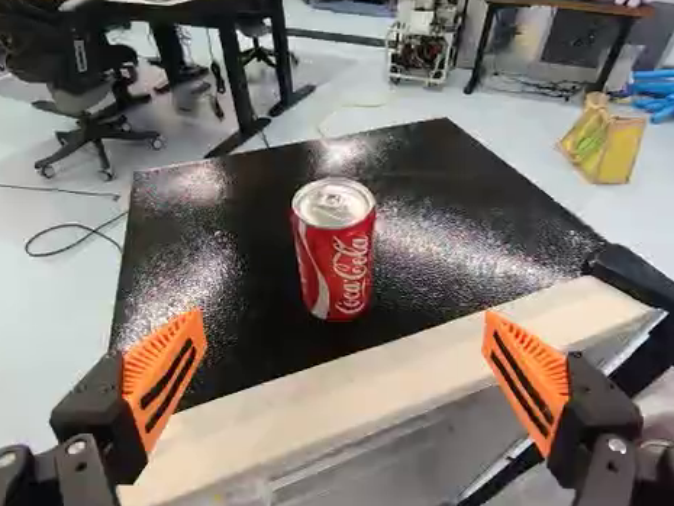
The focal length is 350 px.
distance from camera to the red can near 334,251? 23.0 cm
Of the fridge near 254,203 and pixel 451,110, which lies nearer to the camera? the fridge near 254,203
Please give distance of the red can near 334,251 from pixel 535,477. 40.3 cm
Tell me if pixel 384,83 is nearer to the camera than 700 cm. yes
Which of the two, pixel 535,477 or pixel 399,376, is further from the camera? pixel 535,477
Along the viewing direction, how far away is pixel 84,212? 166.6 cm
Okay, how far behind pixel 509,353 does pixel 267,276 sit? 17.1 cm
